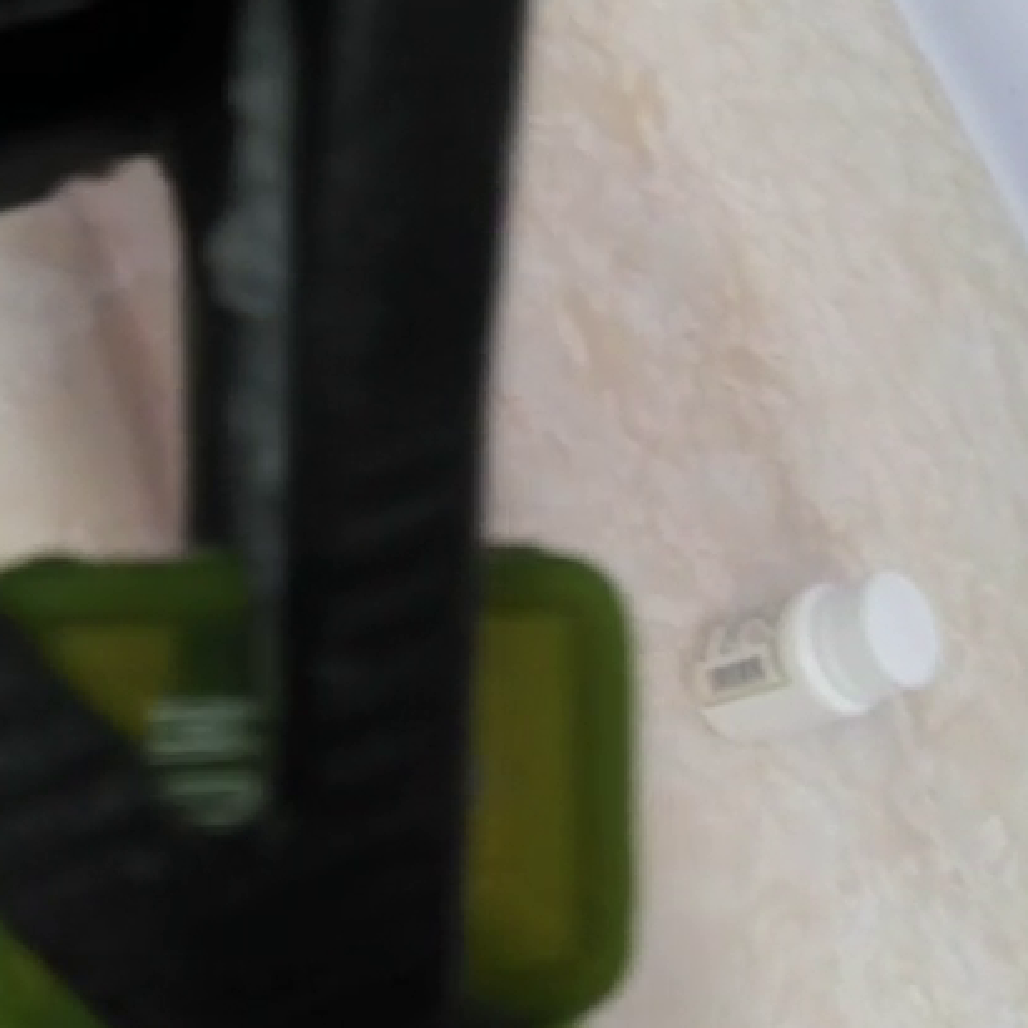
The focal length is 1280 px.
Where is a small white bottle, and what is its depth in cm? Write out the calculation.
Location: (796, 668)
Edges: (698, 688), (935, 623)
Span in the image = √((935 - 698)² + (688 - 623)²) = 246 px
True span ≈ 6.2 cm
Distance from the camera = focal length · true span / span in the image = 1280 · 6.2 / 246 = 32.3 cm
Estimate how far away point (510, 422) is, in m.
0.33
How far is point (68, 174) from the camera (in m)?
0.10
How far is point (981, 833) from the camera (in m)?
0.37
